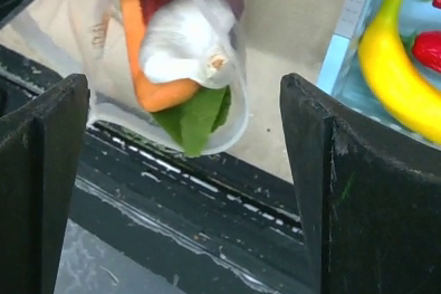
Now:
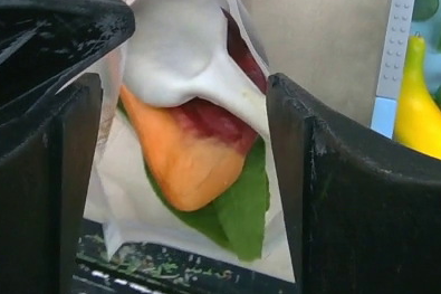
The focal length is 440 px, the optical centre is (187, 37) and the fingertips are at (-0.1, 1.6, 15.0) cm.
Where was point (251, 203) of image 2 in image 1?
[204, 114]
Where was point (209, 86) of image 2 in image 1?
[181, 16]
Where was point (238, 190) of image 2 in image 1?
[198, 103]
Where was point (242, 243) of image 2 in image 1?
[191, 143]
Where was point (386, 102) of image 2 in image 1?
[341, 39]
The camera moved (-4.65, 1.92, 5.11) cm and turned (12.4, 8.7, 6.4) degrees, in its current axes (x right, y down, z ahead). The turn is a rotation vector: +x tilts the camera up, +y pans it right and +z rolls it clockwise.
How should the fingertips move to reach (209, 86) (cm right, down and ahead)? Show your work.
In image 1: (181, 16)
Lens distortion: small
Without the rotation = (181, 16) rotated by (-12.4, -8.7, -6.4) degrees = (116, 117)
Disparity in x = 116 − 209 = -93 px
Pixels from centre = 116 − 187 = -71 px
Depth = (focal length × move right − pixels from centre × move ahead) ÷ disparity = (440 × (-4.65) − (-71) × 5.11) ÷ (-93) = (-2046 − (-362.81)) ÷ (-93) = -1683.19 ÷ (-93) = 18.1 cm
Right of the camera = (x − centre x) × depth ÷ focal length = (209 − 187) × 18.1 ÷ 440 = 0.9 cm
Down from the camera = (y − centre y) × depth ÷ focal length = (86 − 37) × 18.1 ÷ 440 = 2.0 cm
From the fingertips = (right, down, depth) − fingertips = (0.9, 2.0, 18.1) − (-0.1, 1.6, 15.0) = (1.0, 0.4, 3.1) cm
Between the fingers? no
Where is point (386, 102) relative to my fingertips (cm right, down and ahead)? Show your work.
In image 1: (341, 39)
Lens distortion: small
Without the rotation = (341, 39) rotated by (-12.4, -8.7, -6.4) degrees = (276, 120)
Disparity in x = 276 − 386 = -110 px
Pixels from centre = 276 − 187 = 89 px
Depth = (focal length × move right − pixels from centre × move ahead) ÷ disparity = (440 × (-4.65) − 89 × 5.11) ÷ (-110) = (-2046 − 454.79) ÷ (-110) = -2500.79 ÷ (-110) = 22.7 cm
Right of the camera = (x − centre x) × depth ÷ focal length = (386 − 187) × 22.7 ÷ 440 = 10.3 cm
Down from the camera = (y − centre y) × depth ÷ focal length = (102 − 37) × 22.7 ÷ 440 = 3.4 cm
From the fingertips = (right, down, depth) − fingertips = (10.3, 3.4, 22.7) − (-0.1, 1.6, 15.0) = (10.4, 1.8, 7.7) cm
Between the fingers? no
